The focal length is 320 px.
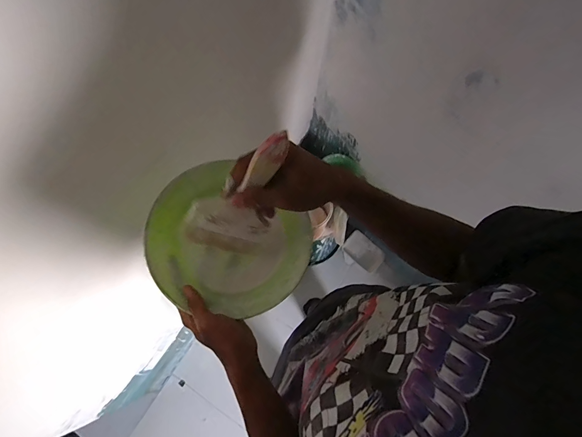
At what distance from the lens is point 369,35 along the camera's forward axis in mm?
713

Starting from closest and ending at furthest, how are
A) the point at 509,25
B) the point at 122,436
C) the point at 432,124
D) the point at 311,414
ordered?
the point at 311,414 → the point at 509,25 → the point at 432,124 → the point at 122,436

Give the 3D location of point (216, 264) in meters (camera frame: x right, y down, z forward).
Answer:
(-0.108, 0.065, 0.465)

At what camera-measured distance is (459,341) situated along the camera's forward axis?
0.222 m

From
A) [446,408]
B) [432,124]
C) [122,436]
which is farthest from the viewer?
[122,436]

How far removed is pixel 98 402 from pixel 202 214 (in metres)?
0.760

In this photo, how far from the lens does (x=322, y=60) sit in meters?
0.865

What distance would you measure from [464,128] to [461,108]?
0.069m

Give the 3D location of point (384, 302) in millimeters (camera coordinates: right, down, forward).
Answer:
(104, 93, 366)

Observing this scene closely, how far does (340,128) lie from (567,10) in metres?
0.654

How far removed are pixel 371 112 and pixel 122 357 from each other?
97.8cm

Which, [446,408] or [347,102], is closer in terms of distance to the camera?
[446,408]

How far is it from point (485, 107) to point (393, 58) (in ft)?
0.740

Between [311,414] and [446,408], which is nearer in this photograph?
[446,408]

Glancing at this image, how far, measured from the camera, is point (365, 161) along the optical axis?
3.550 feet

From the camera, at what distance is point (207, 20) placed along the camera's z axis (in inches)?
26.55

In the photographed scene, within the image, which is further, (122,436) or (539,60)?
(122,436)

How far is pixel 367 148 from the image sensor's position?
3.422ft

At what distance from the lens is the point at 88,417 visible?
811 mm

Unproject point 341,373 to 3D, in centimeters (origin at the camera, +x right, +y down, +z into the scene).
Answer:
(5.0, 15.2, 32.5)

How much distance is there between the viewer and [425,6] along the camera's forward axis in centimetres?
59.3

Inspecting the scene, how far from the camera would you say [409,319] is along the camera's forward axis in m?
0.297

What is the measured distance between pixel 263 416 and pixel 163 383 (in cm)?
113.6
